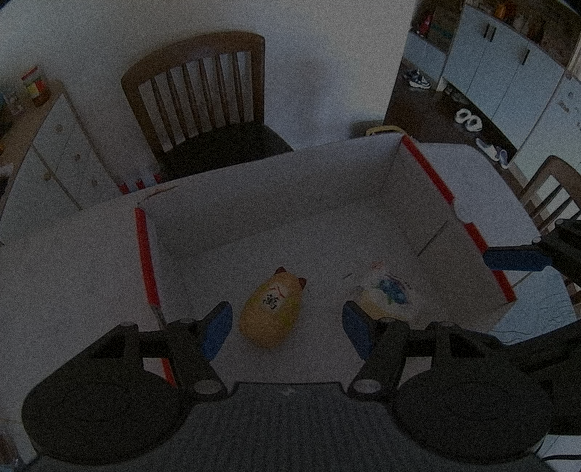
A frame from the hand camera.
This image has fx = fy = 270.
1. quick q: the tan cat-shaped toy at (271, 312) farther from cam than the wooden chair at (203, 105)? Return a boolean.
false
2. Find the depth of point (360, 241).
Relative to the camera, point (360, 241) sits at a depth of 313 mm.
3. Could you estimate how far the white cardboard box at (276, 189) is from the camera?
Judging by eye, the white cardboard box at (276, 189) is 261 mm from the camera.
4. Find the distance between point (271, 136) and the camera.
In camera coordinates, point (271, 136) has a depth of 872 mm.
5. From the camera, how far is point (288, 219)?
The range from the camera to point (288, 219) is 313 mm.
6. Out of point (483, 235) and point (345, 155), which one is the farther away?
Between point (483, 235) and point (345, 155), the greater distance from the camera belongs to point (483, 235).
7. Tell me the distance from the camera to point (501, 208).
The image puts point (501, 208) at a depth of 355 mm.
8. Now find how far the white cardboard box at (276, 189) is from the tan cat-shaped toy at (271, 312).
Measured point to point, the tan cat-shaped toy at (271, 312) and the white cardboard box at (276, 189) are 117 mm apart.
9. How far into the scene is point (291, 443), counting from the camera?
Point (291, 443) appears at a camera distance of 42 mm.
